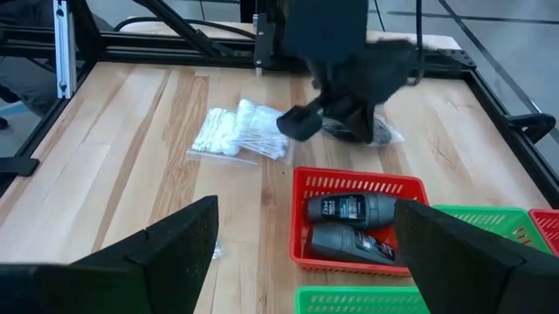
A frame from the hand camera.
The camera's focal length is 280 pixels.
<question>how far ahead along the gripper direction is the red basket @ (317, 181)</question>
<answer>8.5 in.</answer>
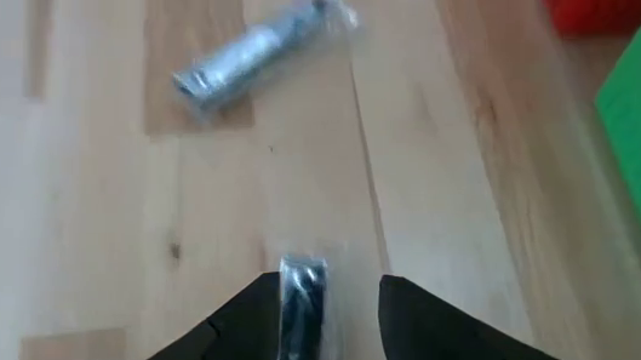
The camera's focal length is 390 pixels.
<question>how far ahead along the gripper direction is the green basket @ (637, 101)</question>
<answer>1.6 in.</answer>
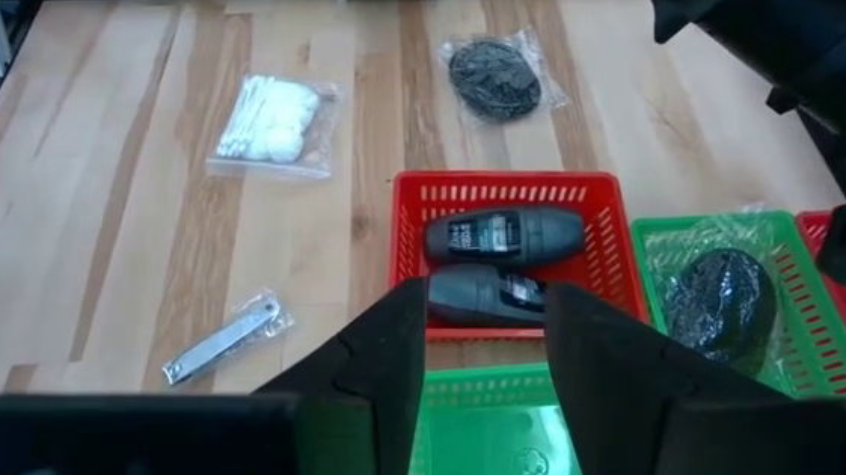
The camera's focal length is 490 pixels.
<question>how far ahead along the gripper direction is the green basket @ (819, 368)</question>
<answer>5.9 in.</answer>
